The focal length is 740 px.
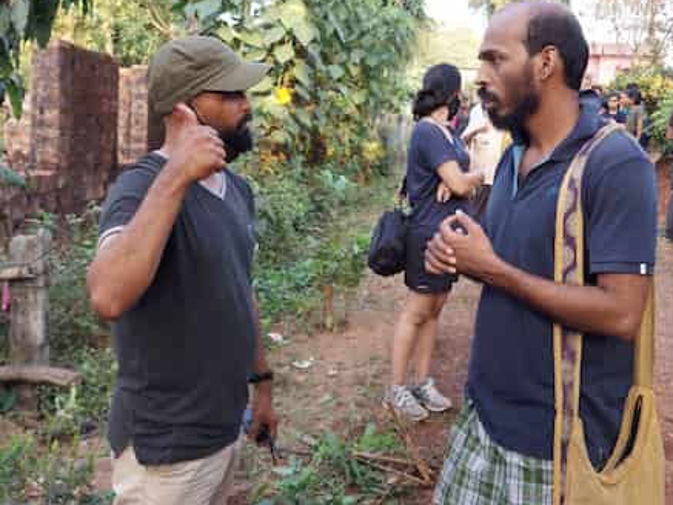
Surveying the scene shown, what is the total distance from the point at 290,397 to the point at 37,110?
3.26 m

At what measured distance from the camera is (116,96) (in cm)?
681

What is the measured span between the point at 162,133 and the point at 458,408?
8.62ft

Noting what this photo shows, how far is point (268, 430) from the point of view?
235 centimetres

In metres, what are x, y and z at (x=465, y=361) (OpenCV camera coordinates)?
(0.86, 0.73, 4.92)

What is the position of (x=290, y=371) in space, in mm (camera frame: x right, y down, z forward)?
(-292, 758, 4722)

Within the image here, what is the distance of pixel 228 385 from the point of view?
191cm

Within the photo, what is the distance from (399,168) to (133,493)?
1460cm

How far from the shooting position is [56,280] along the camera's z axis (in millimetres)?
4478

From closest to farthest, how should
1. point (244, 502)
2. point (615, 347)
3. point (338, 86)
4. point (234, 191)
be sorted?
point (615, 347) < point (234, 191) < point (244, 502) < point (338, 86)

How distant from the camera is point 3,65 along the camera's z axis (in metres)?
4.10

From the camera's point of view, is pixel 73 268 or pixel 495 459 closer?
pixel 495 459

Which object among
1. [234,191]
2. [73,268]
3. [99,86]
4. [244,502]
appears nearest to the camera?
[234,191]

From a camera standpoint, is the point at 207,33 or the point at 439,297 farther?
the point at 207,33

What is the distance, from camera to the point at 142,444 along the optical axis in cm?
181

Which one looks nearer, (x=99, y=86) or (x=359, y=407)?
(x=359, y=407)

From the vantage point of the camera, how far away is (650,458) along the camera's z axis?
1.67m

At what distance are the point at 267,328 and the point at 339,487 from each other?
87.7 inches

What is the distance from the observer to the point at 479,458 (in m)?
1.81

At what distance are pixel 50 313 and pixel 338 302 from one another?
243 cm

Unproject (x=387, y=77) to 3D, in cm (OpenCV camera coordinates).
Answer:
(77, -263, 1112)

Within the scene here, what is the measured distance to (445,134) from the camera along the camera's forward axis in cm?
364

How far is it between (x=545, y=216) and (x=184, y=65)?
3.14 ft
